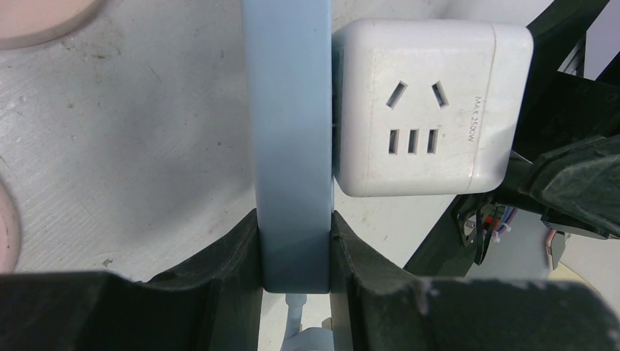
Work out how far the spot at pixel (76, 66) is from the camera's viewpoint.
About 13.1 cm
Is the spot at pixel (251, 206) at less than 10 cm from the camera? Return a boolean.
False
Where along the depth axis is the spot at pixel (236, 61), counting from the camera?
About 17.2 cm
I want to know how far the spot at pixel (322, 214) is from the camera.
About 11.3 cm
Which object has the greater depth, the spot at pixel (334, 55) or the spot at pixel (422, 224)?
The spot at pixel (422, 224)
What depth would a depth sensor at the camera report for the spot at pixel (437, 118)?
About 9.6 cm
